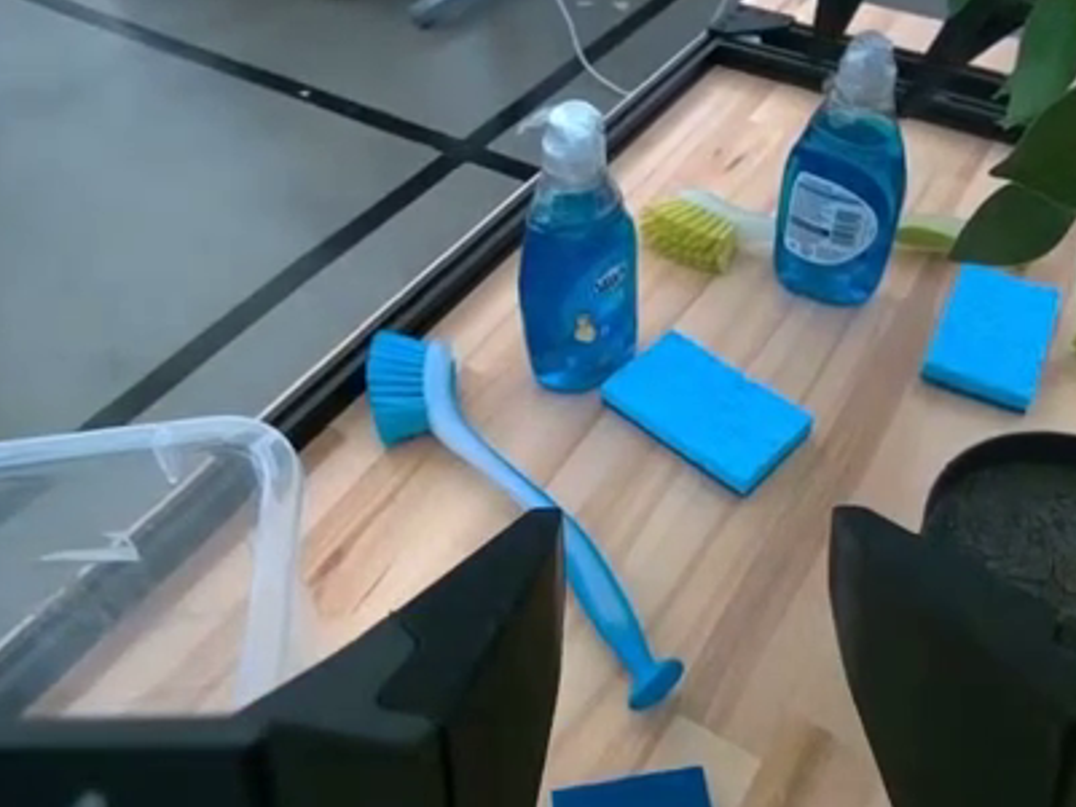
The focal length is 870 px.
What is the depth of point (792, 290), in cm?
56.9
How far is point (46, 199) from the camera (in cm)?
208.5
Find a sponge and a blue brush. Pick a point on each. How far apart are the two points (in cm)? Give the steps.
Sponge: at (988, 344), depth ≈ 51.6 cm
Blue brush: at (411, 368), depth ≈ 48.1 cm
Gap across the image ≈ 33.5 cm
Depth gap = 51.6 − 48.1 = 3.5 cm
Straight-line distance = √(gap across the image² + depth gap²) = √(33.5² + 3.5²) = 33.7 cm
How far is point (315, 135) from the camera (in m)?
2.289
